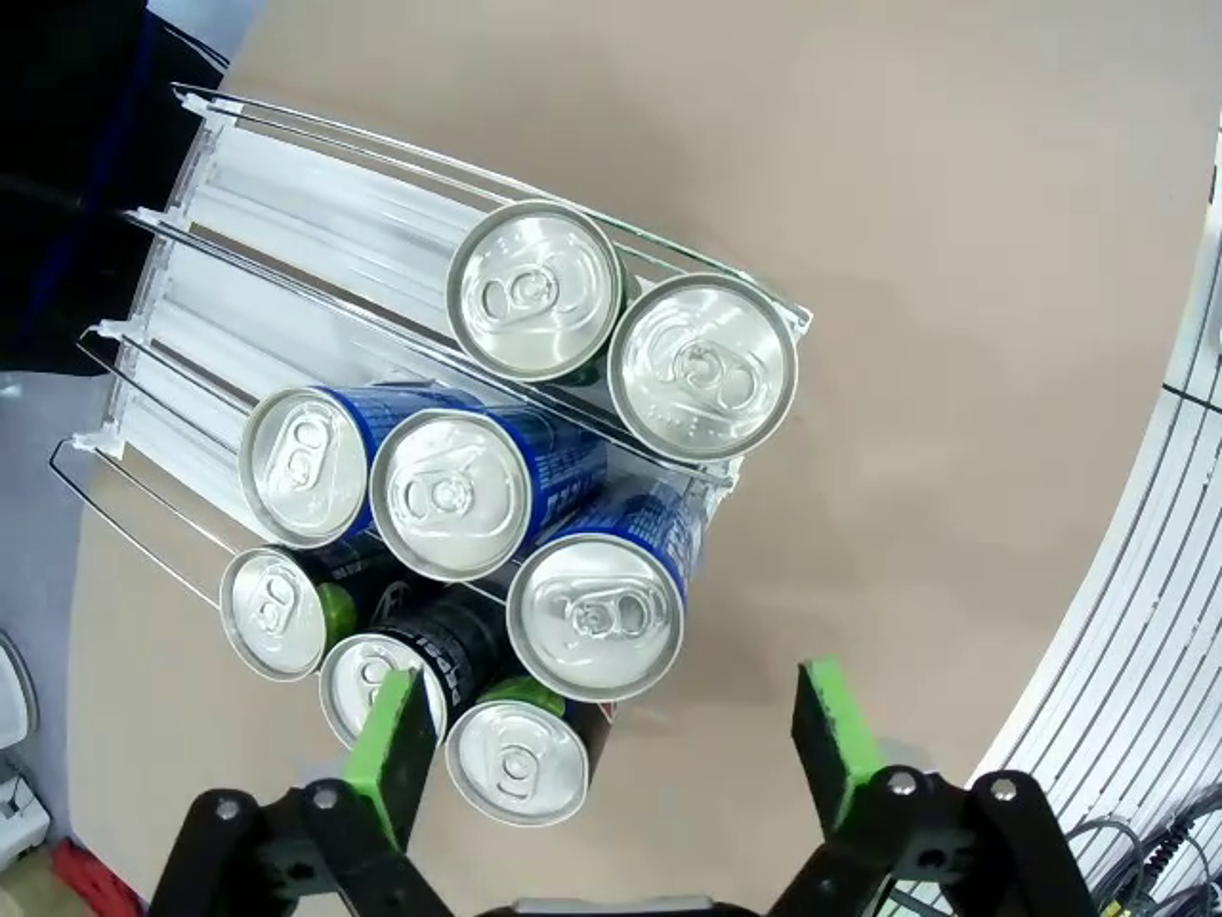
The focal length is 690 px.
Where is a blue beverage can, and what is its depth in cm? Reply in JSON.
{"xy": [596, 612], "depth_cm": 19.4}
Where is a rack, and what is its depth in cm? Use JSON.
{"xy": [375, 295], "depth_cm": 33.8}
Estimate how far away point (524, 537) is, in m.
0.197
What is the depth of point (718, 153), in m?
0.310
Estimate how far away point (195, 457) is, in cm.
36.4
